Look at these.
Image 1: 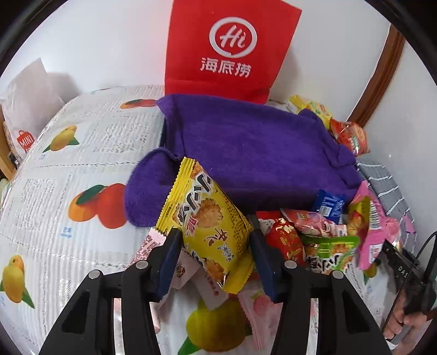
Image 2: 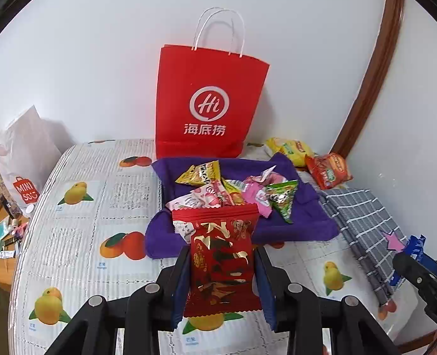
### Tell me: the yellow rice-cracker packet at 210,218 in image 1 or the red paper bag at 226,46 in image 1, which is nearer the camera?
the yellow rice-cracker packet

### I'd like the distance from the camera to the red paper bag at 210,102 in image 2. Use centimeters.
39.6 cm

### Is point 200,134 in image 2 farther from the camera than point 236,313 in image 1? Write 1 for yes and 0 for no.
1

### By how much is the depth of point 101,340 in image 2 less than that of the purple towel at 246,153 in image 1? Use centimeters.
19.0 cm

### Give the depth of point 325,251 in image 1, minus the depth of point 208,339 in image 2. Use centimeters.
-5.4 cm

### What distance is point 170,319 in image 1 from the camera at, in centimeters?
10.1 cm

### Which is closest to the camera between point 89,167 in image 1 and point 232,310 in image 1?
point 232,310 in image 1

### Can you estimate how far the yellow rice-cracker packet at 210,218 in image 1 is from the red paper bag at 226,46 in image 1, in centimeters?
29.2 cm

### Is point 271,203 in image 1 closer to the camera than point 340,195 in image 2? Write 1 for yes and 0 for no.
1

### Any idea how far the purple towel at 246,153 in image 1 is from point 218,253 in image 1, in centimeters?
16.5 cm

